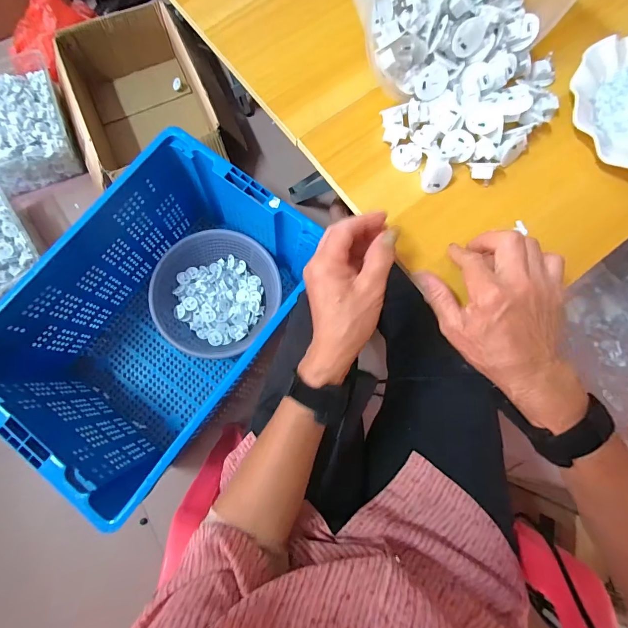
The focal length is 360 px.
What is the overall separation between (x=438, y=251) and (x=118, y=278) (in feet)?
2.32

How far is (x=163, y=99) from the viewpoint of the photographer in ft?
3.19

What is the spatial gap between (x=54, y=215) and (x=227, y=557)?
39.76 inches

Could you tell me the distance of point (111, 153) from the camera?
0.92m

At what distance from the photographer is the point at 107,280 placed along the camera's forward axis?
0.75 meters

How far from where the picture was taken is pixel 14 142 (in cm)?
78.2

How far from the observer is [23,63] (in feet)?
2.79

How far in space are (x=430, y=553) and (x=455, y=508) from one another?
0.207 feet

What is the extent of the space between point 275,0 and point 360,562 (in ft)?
2.02

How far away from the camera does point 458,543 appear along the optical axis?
1.411ft

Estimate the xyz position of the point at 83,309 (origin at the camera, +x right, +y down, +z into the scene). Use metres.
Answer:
(-0.518, -0.012, 0.740)

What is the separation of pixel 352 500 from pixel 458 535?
120mm

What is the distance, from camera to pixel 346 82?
0.42 m

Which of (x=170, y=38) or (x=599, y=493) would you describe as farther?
(x=170, y=38)

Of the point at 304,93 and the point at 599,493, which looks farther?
the point at 304,93

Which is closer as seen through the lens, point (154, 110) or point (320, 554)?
point (320, 554)

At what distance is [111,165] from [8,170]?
237 mm

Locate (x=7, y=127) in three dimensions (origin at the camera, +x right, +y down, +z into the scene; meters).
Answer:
(-0.754, -0.459, 0.778)

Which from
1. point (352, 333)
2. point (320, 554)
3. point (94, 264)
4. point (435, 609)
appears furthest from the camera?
point (94, 264)

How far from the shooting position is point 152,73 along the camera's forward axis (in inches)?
39.05

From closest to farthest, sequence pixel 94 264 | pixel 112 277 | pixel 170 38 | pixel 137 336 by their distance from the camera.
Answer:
1. pixel 94 264
2. pixel 112 277
3. pixel 137 336
4. pixel 170 38

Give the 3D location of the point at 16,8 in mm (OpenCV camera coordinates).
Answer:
(-887, -909, 931)

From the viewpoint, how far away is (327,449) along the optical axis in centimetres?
36.5
